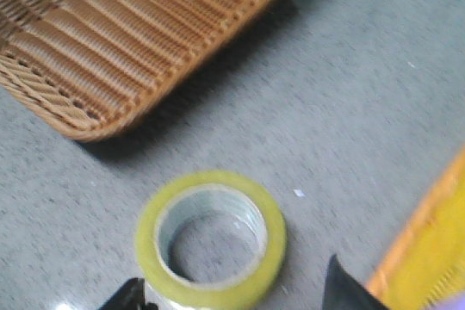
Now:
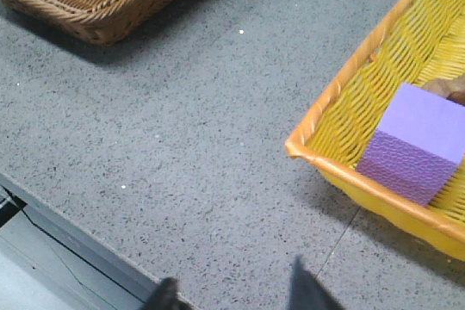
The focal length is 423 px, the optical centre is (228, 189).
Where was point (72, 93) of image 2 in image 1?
[72, 204]
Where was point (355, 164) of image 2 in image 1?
out of view
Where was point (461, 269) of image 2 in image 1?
out of view
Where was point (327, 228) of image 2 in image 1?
out of view
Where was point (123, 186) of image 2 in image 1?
out of view
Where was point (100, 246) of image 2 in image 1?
out of view
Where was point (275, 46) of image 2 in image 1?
[314, 150]
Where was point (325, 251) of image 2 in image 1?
out of view
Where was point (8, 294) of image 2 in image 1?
hidden
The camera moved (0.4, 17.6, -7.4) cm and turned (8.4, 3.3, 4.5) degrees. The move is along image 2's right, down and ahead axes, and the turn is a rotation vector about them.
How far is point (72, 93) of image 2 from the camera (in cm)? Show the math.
In image 1: (72, 204)
Lens distortion: small
With the camera's turn undone = (72, 204) rotated by (-8.4, -3.3, -4.5) degrees = (45, 282)
Parallax in y = 282 − 93 = 189 px
Pixels from centre = 282 − 189 = 93 px
Depth = (focal length × move down − pixels from centre × move ahead) / parallax = (423 × 17.6 − 93 × (-7.4)) / 189 = (7444.8 − (-688.2)) / 189 = 8133 / 189 = 43.0 cm
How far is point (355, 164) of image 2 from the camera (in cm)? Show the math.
In image 1: out of view, so can't triangulate
Depth by eye ≈ 36.0 cm
